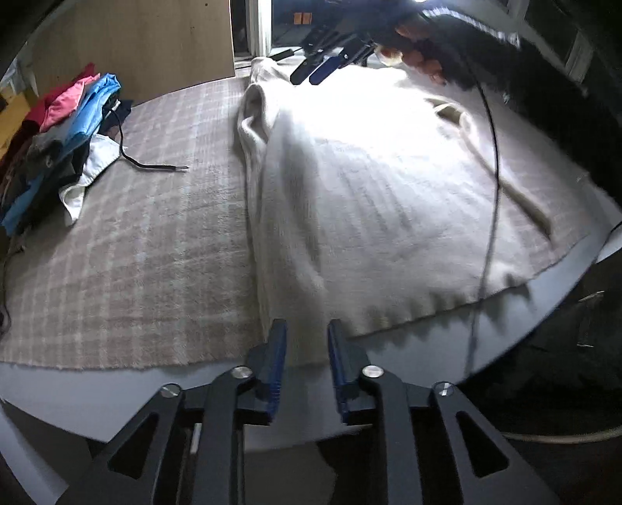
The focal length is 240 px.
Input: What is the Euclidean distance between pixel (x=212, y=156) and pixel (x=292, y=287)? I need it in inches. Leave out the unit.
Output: 8.3
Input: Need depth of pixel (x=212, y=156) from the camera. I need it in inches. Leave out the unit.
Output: 10.7
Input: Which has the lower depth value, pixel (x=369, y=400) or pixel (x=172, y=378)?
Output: pixel (x=369, y=400)
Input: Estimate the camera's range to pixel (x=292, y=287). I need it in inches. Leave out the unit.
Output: 7.5
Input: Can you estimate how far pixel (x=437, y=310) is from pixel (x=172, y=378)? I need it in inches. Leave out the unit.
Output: 9.6
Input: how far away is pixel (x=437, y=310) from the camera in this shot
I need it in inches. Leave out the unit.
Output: 7.7
